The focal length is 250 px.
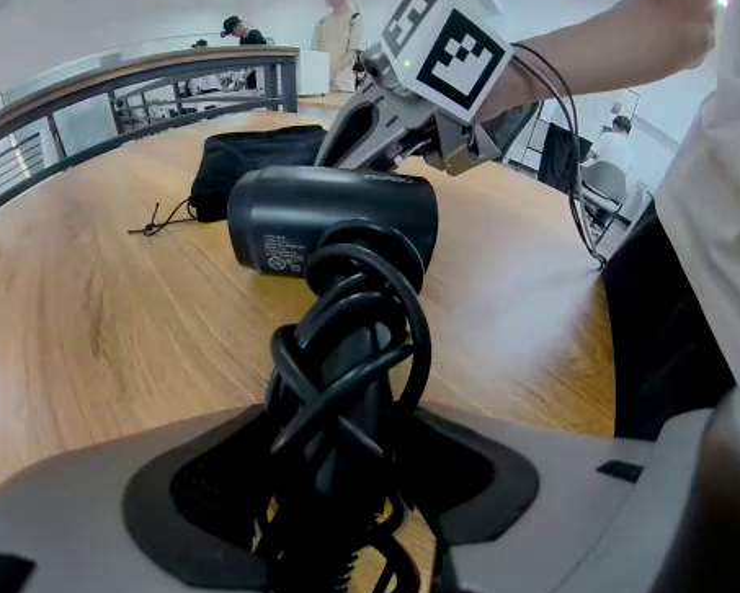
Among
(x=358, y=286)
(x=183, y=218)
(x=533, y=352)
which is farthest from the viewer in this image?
(x=183, y=218)

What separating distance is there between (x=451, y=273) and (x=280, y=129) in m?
0.472

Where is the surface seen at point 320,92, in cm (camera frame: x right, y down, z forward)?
(-25.7, -125.4, 122.5)

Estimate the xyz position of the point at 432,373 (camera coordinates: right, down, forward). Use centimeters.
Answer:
(3.5, 4.3, 13.6)

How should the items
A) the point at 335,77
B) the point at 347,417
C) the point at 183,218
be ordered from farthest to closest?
1. the point at 335,77
2. the point at 183,218
3. the point at 347,417

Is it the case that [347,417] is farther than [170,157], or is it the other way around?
[170,157]

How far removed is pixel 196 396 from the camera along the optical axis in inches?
4.07

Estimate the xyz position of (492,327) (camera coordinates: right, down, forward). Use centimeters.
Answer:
(8.4, 2.1, 16.5)

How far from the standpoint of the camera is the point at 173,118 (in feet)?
1.867

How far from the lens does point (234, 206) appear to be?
11.5 centimetres

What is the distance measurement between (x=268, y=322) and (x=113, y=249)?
0.191 metres

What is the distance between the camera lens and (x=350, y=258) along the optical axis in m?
0.099

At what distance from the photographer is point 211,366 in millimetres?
115

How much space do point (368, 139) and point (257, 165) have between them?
190 mm

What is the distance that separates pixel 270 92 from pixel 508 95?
1182 mm

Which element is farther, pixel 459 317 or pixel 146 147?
pixel 146 147

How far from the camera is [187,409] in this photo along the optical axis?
98mm

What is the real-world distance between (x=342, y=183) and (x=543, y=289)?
0.192 m

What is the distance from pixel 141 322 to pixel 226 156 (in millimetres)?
278

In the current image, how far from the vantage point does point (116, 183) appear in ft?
0.808

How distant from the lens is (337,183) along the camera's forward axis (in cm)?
12.0

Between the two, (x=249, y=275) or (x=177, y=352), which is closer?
(x=177, y=352)

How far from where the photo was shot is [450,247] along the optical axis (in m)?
0.222
